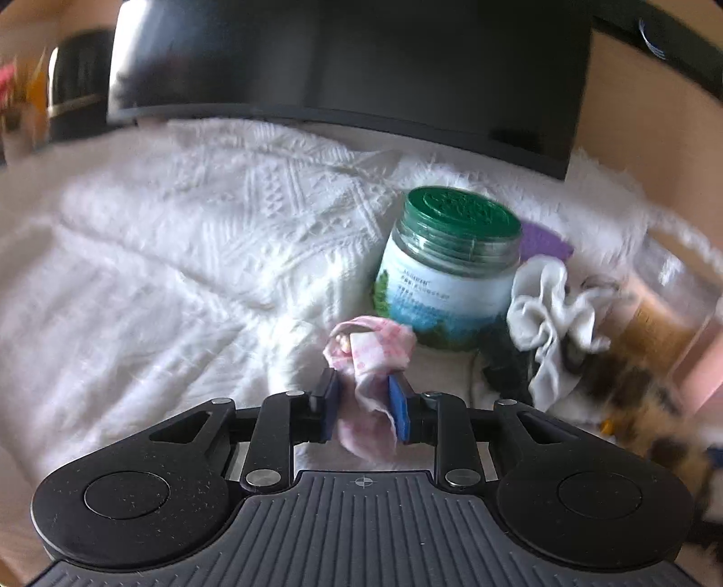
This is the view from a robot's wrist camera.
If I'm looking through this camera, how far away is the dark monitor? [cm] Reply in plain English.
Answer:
The camera is 25.9 cm from the dark monitor.
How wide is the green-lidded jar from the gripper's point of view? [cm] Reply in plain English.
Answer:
I'd say 7.2 cm.
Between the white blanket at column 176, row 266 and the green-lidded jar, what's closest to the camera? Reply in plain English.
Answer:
That would be the green-lidded jar.
